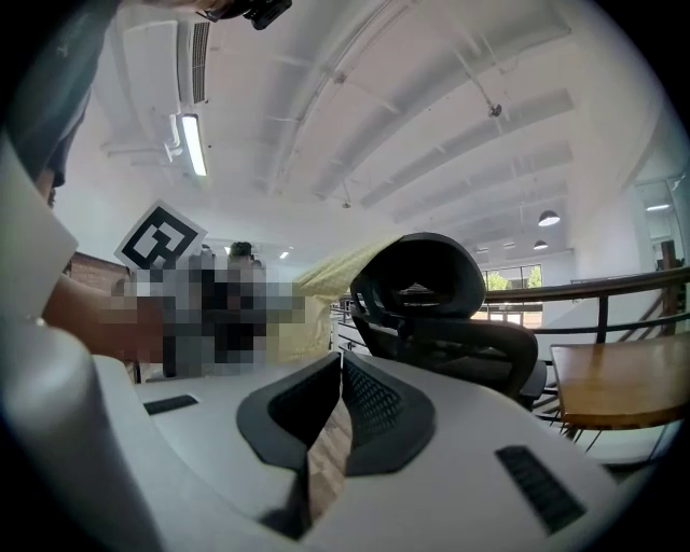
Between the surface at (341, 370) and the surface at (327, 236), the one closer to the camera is the surface at (341, 370).
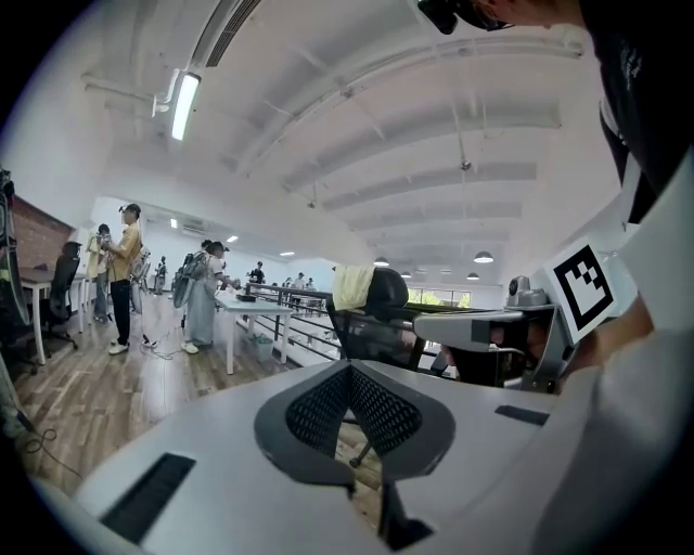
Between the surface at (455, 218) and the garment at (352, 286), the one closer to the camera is the garment at (352, 286).
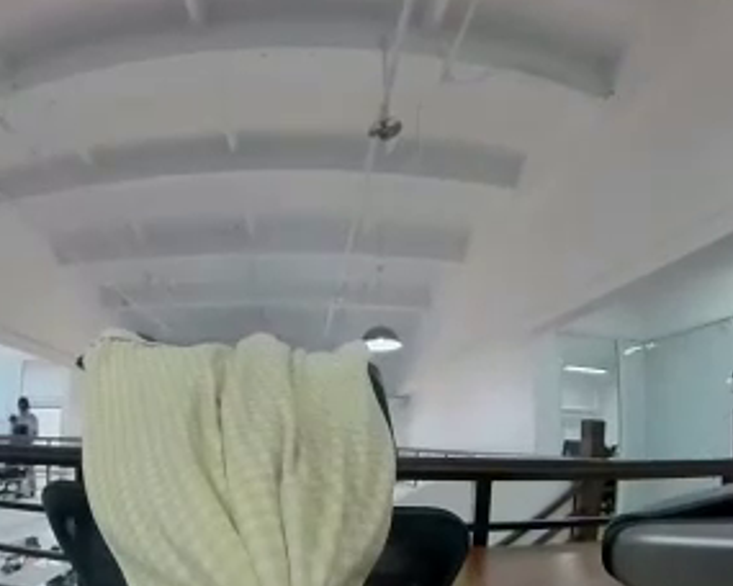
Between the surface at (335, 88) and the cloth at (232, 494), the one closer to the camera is the cloth at (232, 494).
